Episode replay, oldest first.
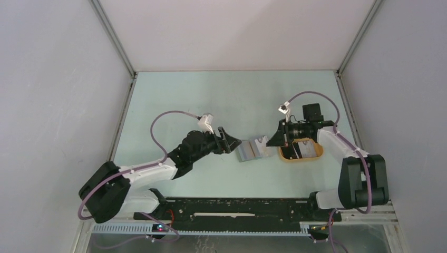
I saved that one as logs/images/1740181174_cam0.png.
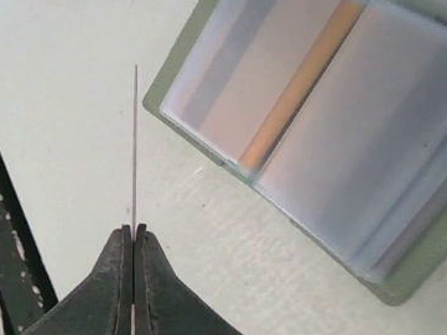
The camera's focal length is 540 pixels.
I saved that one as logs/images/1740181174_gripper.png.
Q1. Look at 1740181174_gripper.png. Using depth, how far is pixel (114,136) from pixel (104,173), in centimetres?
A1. Approximately 2.4 cm.

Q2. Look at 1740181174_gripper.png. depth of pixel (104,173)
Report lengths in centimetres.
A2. Approximately 32.7 cm.

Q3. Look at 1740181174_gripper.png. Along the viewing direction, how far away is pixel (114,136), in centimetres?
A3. Approximately 32.4 cm.

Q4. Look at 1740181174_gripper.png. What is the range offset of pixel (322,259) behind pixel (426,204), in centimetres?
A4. Approximately 3.2 cm.

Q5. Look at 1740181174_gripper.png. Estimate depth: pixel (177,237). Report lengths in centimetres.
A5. Approximately 29.1 cm.

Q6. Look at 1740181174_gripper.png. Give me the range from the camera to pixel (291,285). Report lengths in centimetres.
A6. Approximately 25.2 cm.

